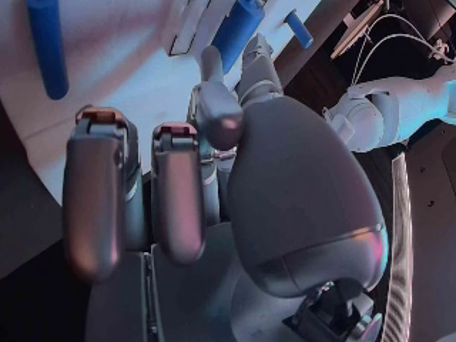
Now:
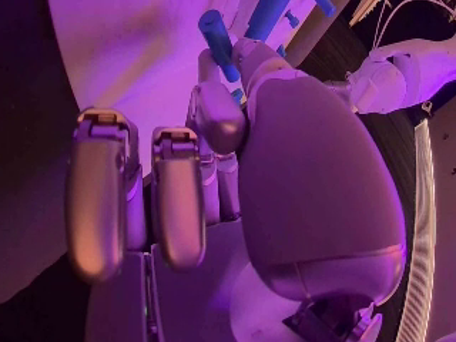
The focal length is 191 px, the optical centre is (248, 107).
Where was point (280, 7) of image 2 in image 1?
[247, 32]
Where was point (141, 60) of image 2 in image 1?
[82, 78]
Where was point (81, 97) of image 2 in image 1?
[17, 111]
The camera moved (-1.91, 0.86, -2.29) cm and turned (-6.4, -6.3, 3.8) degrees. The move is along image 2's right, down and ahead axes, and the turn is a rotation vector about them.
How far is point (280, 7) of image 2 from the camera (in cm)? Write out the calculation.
Same point in image 1: (247, 32)
Lens distortion: too large to triangulate
Estimated depth ≈ 16.6 cm
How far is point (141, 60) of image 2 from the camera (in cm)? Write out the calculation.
Same point in image 1: (82, 78)
Lens distortion: too large to triangulate
Estimated depth ≈ 13.1 cm
